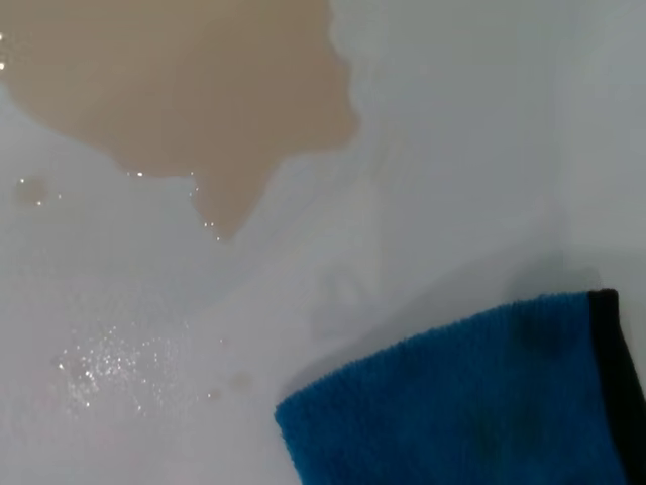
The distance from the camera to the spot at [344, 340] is 21 centimetres.
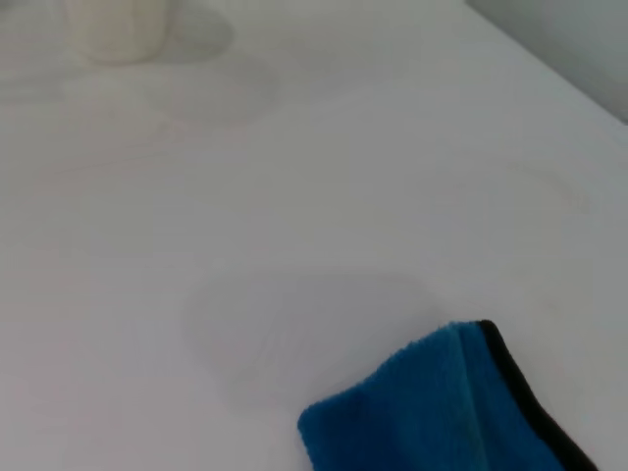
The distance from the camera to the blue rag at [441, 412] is 22 centimetres.
